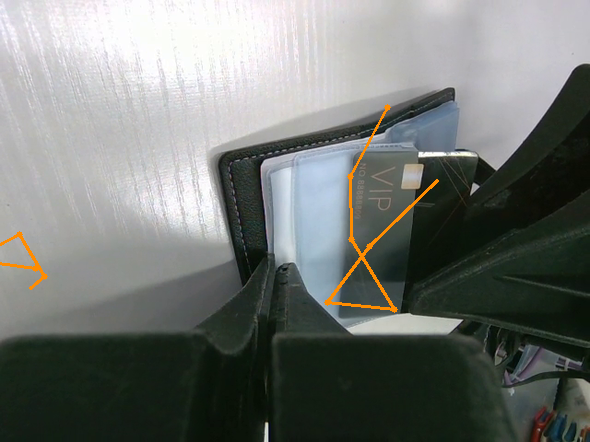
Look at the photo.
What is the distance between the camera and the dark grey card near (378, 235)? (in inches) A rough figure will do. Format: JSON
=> {"answer_in": 6}
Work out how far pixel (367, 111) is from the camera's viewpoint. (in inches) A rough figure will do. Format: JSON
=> {"answer_in": 7}
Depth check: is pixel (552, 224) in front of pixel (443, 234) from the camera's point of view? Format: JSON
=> {"answer": true}
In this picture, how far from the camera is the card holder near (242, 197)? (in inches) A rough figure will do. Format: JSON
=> {"answer_in": 5}
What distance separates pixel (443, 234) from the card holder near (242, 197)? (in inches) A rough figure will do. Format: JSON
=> {"answer_in": 4}
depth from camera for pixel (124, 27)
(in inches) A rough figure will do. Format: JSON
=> {"answer_in": 4}
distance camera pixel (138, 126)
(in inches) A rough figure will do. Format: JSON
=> {"answer_in": 4}
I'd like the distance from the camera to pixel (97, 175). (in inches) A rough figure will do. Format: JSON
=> {"answer_in": 4}
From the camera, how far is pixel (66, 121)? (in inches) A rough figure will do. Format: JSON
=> {"answer_in": 4}
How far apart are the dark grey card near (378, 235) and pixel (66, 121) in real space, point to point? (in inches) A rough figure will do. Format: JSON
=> {"answer_in": 5}
